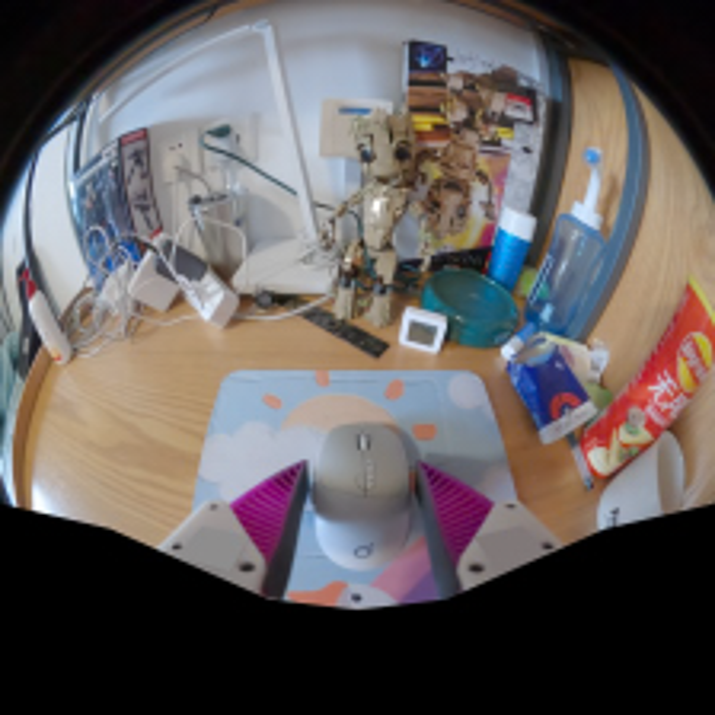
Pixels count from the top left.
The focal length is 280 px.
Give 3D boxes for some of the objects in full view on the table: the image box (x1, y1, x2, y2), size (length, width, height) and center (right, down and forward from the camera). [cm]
- white digital thermometer: [399, 306, 447, 354]; [4.3, 1.3, 4.3]; [6.6, -2.5, 27.8] cm

